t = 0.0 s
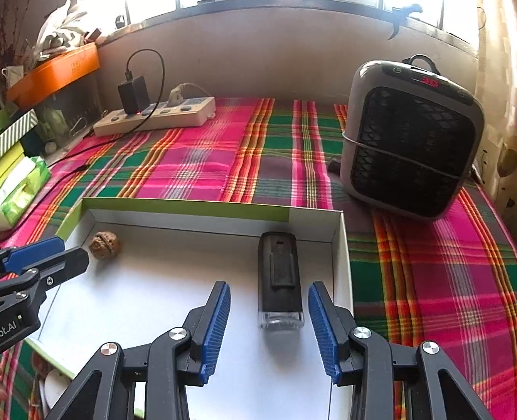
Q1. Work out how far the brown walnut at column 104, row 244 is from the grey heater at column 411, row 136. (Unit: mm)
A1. approx. 255 mm

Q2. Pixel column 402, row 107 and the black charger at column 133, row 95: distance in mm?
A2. approx. 412 mm

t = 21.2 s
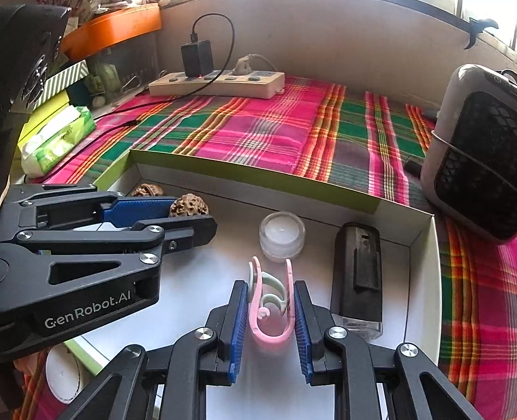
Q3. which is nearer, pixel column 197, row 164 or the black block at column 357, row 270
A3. the black block at column 357, row 270

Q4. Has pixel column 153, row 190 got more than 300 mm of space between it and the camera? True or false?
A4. false

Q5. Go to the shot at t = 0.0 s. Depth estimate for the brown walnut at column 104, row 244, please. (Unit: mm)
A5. approx. 164 mm

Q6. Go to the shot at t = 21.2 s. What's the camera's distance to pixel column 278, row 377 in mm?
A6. approx. 97 mm

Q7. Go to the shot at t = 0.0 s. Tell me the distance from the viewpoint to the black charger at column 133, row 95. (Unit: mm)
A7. approx. 350 mm

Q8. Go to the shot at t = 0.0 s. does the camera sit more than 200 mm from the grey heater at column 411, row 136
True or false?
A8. false

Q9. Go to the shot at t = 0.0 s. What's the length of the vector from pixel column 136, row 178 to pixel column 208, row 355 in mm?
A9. approx. 249 mm

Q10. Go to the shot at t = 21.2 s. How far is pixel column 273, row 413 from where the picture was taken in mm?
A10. approx. 83 mm

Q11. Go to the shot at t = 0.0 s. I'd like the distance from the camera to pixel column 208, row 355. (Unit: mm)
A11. approx. 70 mm

